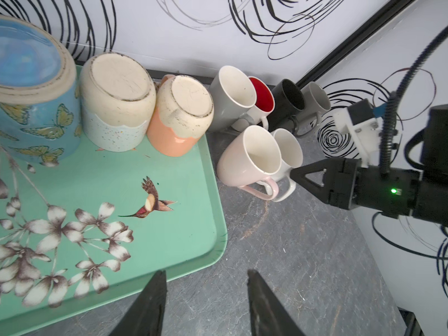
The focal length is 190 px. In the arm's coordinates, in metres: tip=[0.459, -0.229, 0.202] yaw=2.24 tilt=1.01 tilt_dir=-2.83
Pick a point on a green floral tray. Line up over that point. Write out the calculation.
Green floral tray: at (144, 174)
Where the gripper would land: (137, 271)
Gap right in the image ≈ -0.010 m (measured parallel to the ground, though from here the point appears right of the landing spot)
Gap up in the image ≈ 0.125 m
Image right, in the arm's axes = (cos(yaw), sin(yaw)) = (cos(2.24), sin(2.24)) = (-0.620, 0.784)
Image up, in the arm's axes = (-sin(yaw), cos(yaw)) = (-0.784, -0.620)
Move = gap right · image right + gap up · image up = -0.010 · (-0.620, 0.784) + 0.125 · (-0.784, -0.620) = (-0.092, -0.085) m
Goal = tip + move = (0.459, -0.229) + (-0.092, -0.085) = (0.367, -0.314) m
Distance to move = √((-0.092)² + (-0.085)²) = 0.125 m
Lined up before the move (within 0.02 m)? 0.125 ≥ 0.02, so no
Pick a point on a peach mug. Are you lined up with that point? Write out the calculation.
Peach mug: at (182, 116)
Where the gripper would land: (137, 271)
Gap right in the image ≈ 0.014 m
Gap up in the image ≈ 0.174 m
Image right, in the arm's axes = (cos(yaw), sin(yaw)) = (cos(2.24), sin(2.24)) = (-0.620, 0.784)
Image up, in the arm's axes = (-sin(yaw), cos(yaw)) = (-0.784, -0.620)
Move = gap right · image right + gap up · image up = 0.014 · (-0.620, 0.784) + 0.174 · (-0.784, -0.620) = (-0.145, -0.097) m
Goal = tip + move = (0.459, -0.229) + (-0.145, -0.097) = (0.314, -0.326) m
Distance to move = √((-0.145)² + (-0.097)²) = 0.174 m
Lined up (within 0.02 m)? 0.174 ≥ 0.02, so no
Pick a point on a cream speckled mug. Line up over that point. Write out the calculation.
Cream speckled mug: at (115, 101)
Where the gripper would land: (137, 271)
Gap right in the image ≈ -0.066 m
Gap up in the image ≈ 0.158 m
Image right, in the arm's axes = (cos(yaw), sin(yaw)) = (cos(2.24), sin(2.24)) = (-0.620, 0.784)
Image up, in the arm's axes = (-sin(yaw), cos(yaw)) = (-0.784, -0.620)
Move = gap right · image right + gap up · image up = -0.066 · (-0.620, 0.784) + 0.158 · (-0.784, -0.620) = (-0.083, -0.150) m
Goal = tip + move = (0.459, -0.229) + (-0.083, -0.150) = (0.376, -0.379) m
Distance to move = √((-0.083)² + (-0.150)²) = 0.171 m
Lined up before the move (within 0.02 m)? 0.171 ≥ 0.02, so no
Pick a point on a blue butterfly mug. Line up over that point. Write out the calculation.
Blue butterfly mug: at (16, 87)
Where the gripper would land: (137, 271)
Gap right in the image ≈ -0.132 m
Gap up in the image ≈ 0.123 m
Image right, in the arm's axes = (cos(yaw), sin(yaw)) = (cos(2.24), sin(2.24)) = (-0.620, 0.784)
Image up, in the arm's axes = (-sin(yaw), cos(yaw)) = (-0.784, -0.620)
Move = gap right · image right + gap up · image up = -0.132 · (-0.620, 0.784) + 0.123 · (-0.784, -0.620) = (-0.015, -0.180) m
Goal = tip + move = (0.459, -0.229) + (-0.015, -0.180) = (0.444, -0.409) m
Distance to move = √((-0.015)² + (-0.180)²) = 0.181 m
Lined up before the move (within 0.02 m)? 0.181 ≥ 0.02, so no
